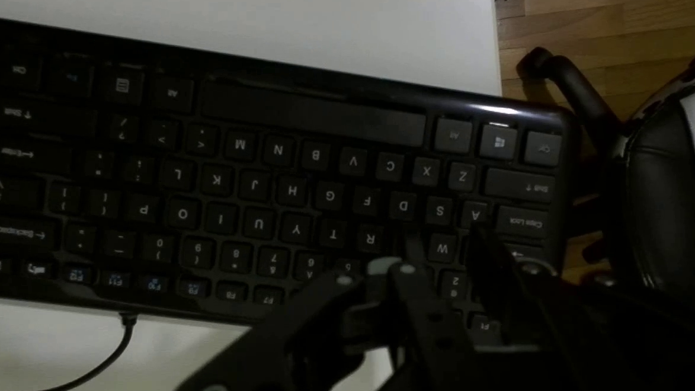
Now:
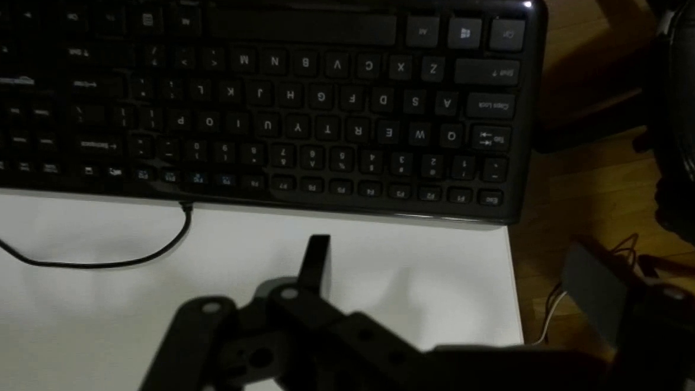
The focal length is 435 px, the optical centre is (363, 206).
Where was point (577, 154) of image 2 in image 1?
hidden
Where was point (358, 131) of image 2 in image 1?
[370, 239]
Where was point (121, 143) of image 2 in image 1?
[52, 232]
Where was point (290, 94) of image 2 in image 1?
[292, 190]
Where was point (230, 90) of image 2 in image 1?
[216, 179]
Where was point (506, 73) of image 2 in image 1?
[540, 188]
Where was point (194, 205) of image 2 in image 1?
[139, 318]
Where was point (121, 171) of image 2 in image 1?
[45, 269]
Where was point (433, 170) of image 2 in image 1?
[454, 291]
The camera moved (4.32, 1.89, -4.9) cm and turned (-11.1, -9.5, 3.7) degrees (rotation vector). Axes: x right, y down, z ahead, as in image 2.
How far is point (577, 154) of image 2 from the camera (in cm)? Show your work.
In image 1: hidden, so can't triangulate
Depth by eye ≈ 100.9 cm
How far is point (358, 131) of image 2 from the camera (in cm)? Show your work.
In image 1: (370, 239)
Lens distortion: small
Without the rotation = (370, 239) rotated by (11.1, 9.5, -3.7) degrees = (443, 151)
Parallax in x = 443 - 358 = 85 px
Pixels from centre = 443 - 363 = 80 px
Depth = (focal length · move right - pixels from centre · move ahead) / parallax = (435 · 4.32 - 80 · (-4.9)) / 85 = (1879.2 - (-392)) / 85 = 2271.2 / 85 = 26.7 cm
